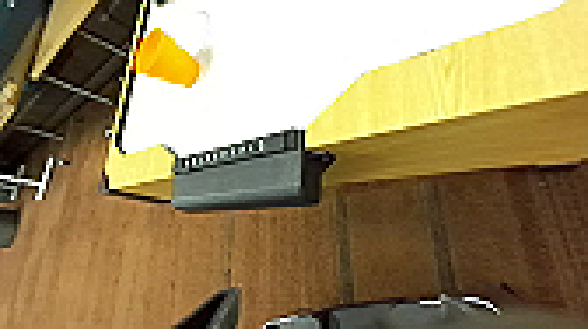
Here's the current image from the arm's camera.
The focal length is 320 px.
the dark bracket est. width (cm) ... 7.1
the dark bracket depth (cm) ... 34.7
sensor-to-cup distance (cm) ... 46.1
